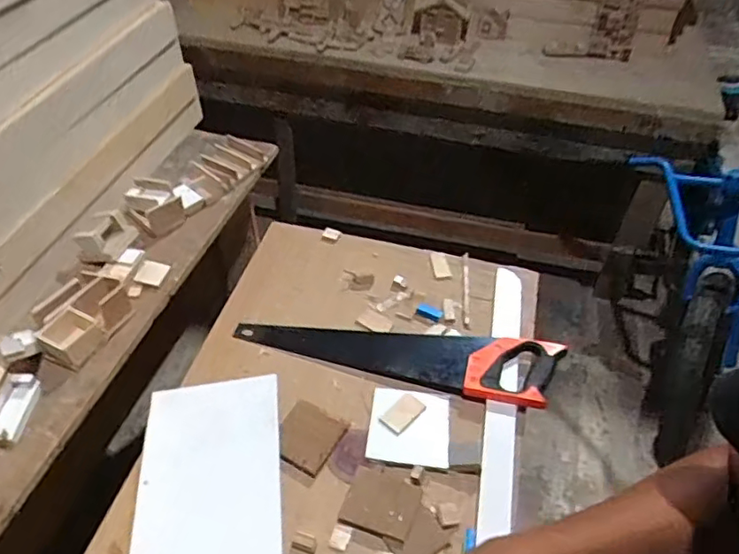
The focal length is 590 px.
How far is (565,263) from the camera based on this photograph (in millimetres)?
2164

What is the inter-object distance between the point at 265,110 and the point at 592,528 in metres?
1.785

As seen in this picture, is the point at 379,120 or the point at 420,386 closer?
the point at 420,386

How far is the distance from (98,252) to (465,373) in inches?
26.86

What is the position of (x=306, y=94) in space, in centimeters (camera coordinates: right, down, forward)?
(-19.5, -56.6, 182.0)

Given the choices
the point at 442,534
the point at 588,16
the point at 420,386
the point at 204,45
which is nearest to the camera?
the point at 442,534

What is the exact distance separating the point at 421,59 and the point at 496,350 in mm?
1180

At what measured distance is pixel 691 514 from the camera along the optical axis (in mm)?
417

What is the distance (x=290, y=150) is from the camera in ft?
6.896

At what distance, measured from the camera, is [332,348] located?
94.3 centimetres

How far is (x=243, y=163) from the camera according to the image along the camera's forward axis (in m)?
1.247

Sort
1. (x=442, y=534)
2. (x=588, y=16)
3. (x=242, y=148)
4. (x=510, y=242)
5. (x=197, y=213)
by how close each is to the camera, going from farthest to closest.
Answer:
(x=510, y=242) > (x=588, y=16) > (x=242, y=148) > (x=197, y=213) > (x=442, y=534)

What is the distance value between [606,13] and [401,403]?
4.311 ft

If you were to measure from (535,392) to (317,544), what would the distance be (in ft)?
1.196

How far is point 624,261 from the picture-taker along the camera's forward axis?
193.9 cm

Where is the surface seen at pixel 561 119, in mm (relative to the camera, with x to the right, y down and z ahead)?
(512, -421, 1579)

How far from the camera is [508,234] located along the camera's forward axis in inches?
82.45

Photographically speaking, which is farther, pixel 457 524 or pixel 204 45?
pixel 204 45

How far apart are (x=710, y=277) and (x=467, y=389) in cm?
90.8

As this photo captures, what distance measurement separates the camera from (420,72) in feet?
5.767

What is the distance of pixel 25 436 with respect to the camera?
0.825 metres

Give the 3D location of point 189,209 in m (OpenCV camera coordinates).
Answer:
(-0.351, -0.132, 1.141)

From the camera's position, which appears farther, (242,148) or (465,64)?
(465,64)
